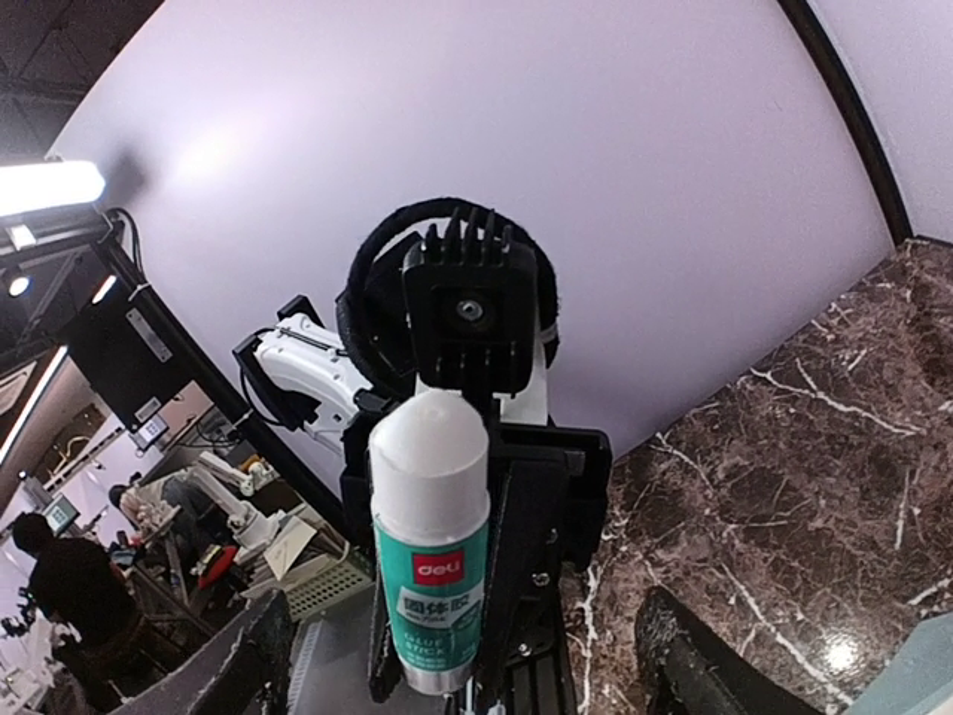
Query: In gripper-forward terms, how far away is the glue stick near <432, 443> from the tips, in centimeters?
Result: 1.0 cm in the pointing direction.
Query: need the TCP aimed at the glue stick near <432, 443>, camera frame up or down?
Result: Camera frame says up.
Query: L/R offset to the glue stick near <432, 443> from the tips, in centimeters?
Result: Something like 0.6 cm to the left.
